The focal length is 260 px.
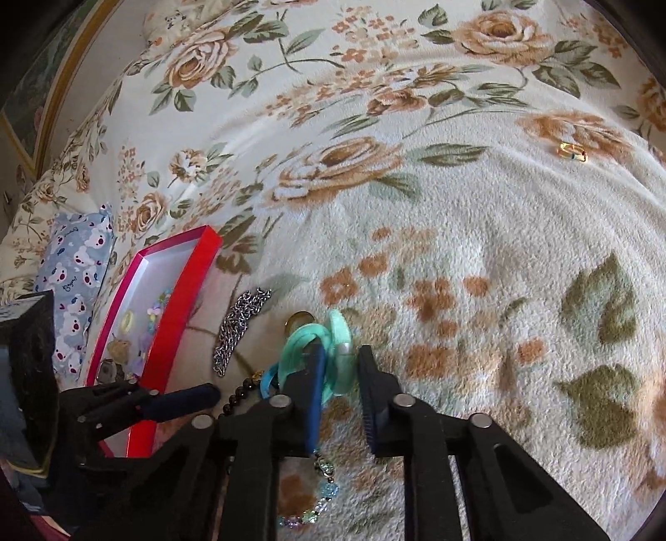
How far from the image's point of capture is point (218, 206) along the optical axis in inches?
13.37

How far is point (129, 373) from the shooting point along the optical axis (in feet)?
0.716

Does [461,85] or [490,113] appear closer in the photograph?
[490,113]

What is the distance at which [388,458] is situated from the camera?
0.091 metres

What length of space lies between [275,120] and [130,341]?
1.441 ft

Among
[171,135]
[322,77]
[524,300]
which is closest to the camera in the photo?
[524,300]

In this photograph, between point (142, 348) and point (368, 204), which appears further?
point (142, 348)

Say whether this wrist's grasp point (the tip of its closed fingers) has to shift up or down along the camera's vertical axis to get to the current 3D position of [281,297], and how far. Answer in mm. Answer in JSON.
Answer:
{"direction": "up", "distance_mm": 27}

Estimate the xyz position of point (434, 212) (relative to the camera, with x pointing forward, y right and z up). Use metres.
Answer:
(0.155, 0.063, 0.048)

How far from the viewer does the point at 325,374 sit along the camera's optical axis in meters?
0.119

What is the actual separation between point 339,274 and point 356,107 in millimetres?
292

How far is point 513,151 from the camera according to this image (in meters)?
0.152

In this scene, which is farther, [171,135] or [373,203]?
[171,135]

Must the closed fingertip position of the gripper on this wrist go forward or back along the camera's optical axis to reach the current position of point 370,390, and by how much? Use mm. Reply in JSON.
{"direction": "back", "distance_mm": 44}

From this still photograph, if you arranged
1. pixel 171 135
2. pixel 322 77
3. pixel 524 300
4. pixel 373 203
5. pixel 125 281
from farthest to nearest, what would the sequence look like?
pixel 171 135, pixel 322 77, pixel 125 281, pixel 373 203, pixel 524 300

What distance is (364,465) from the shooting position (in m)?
0.093

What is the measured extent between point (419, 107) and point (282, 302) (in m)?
0.286

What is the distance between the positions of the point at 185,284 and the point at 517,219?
278mm

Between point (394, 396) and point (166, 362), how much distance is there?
21.2 centimetres

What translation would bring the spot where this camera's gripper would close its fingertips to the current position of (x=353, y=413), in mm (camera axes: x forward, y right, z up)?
(-17, 6, -25)

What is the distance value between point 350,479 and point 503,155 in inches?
9.35

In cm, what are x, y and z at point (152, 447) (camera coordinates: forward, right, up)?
(14.9, -16.7, -14.6)

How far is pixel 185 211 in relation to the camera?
16.58 inches

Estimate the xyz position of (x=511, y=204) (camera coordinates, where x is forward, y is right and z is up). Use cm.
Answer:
(12.9, 11.0, 5.1)

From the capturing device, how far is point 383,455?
66 millimetres

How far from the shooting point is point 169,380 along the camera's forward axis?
18.6cm

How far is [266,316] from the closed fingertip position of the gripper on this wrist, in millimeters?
72
